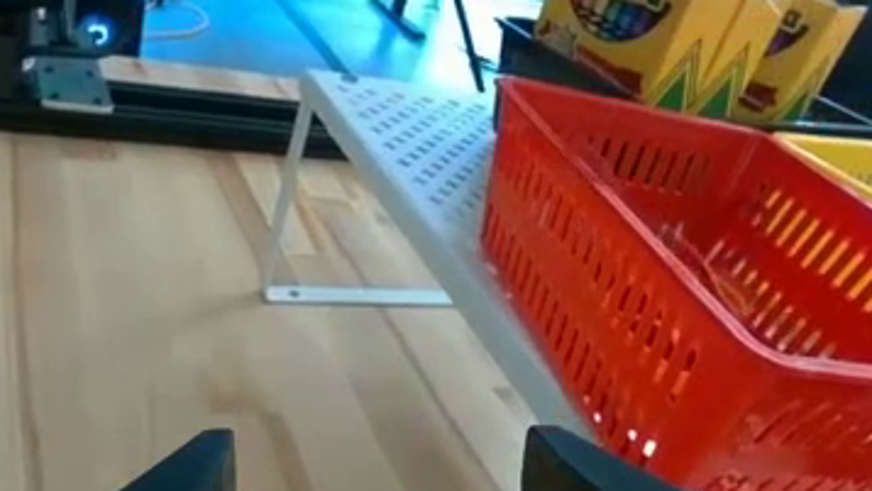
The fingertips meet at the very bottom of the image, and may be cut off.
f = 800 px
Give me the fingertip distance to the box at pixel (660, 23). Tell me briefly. 25.7 cm in a straight line.
